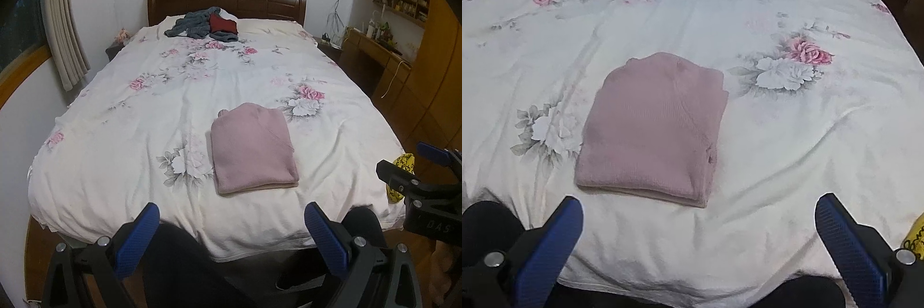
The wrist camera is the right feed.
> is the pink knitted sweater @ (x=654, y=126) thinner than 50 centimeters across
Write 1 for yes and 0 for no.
1
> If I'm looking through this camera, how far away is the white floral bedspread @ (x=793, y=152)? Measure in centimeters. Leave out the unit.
49.3
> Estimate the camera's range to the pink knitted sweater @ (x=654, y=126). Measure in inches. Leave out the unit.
18.1
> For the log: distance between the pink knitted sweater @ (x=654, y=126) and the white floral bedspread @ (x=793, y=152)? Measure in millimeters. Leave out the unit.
246
